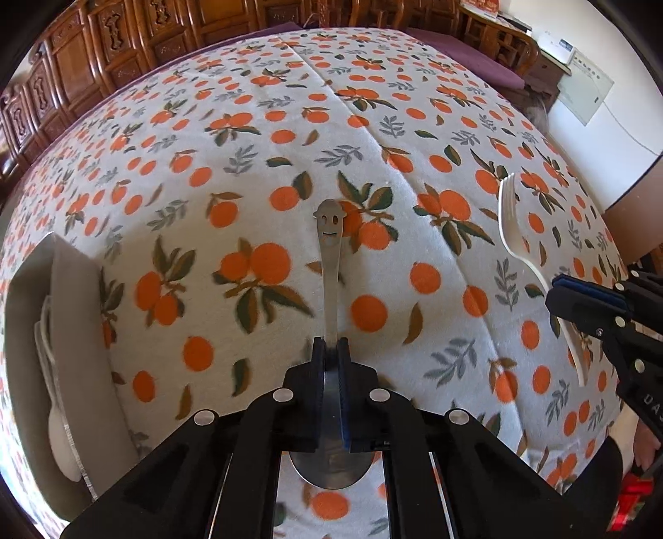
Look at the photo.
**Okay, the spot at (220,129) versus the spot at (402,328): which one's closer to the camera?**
spot at (402,328)

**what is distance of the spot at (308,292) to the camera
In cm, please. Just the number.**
14.4

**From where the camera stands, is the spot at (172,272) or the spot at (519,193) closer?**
spot at (172,272)

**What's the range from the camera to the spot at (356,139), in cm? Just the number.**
19.0

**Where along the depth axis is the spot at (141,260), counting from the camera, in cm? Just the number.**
14.9

